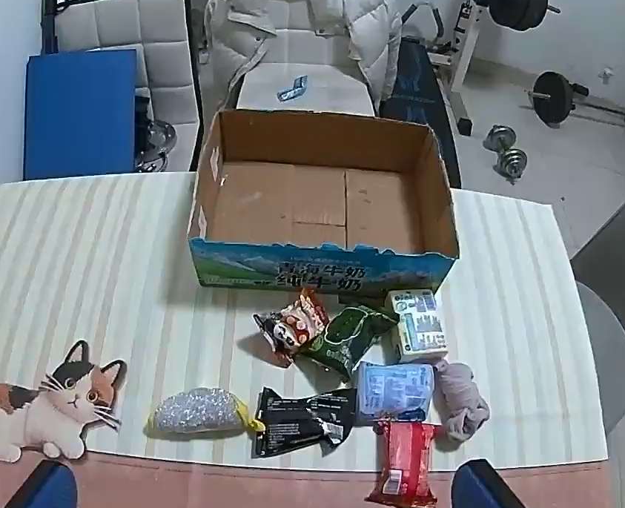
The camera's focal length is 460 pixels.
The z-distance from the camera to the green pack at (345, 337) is 54.3 cm.
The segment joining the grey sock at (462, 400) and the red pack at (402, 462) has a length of 11.0 cm.
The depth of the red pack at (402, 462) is 47.9 cm.
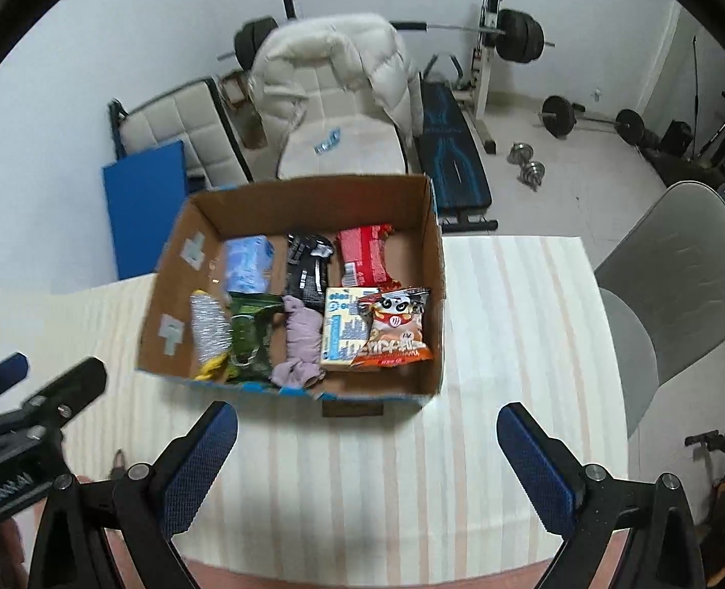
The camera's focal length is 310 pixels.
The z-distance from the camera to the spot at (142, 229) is 76.0 cm.
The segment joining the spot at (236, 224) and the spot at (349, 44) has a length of 84.2 cm.
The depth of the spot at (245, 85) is 133.5 cm.
